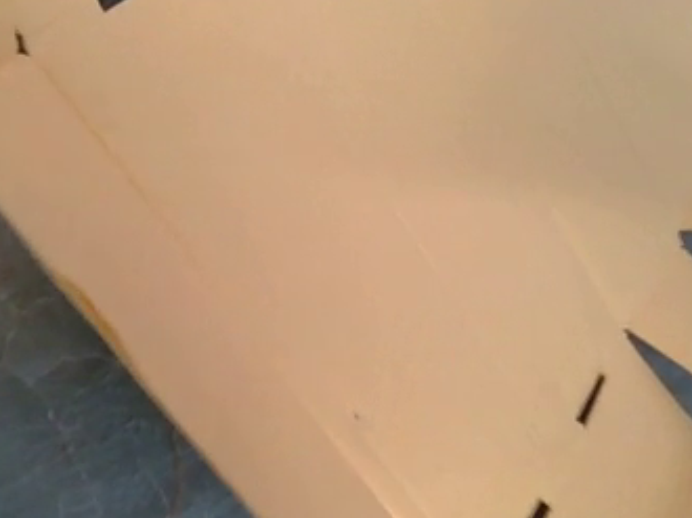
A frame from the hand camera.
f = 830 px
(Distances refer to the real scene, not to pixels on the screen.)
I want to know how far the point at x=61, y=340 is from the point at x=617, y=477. 6.0 inches
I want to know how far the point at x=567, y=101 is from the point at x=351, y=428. 4.7 inches
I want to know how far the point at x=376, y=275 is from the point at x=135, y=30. 2.8 inches
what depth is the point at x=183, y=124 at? 6.3 inches
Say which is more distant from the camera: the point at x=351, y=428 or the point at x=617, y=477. the point at x=617, y=477
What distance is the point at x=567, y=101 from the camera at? 9.3 inches
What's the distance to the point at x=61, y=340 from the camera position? 5.5 inches
